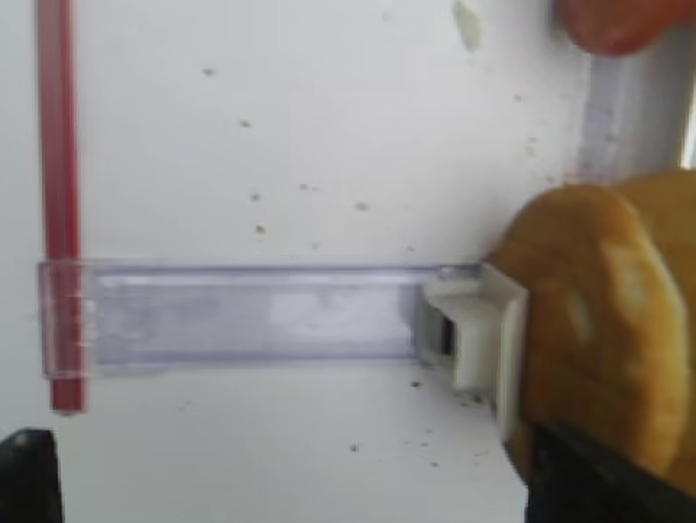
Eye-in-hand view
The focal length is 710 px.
What's the distance from the claw tips to the red strip? [m] 0.136
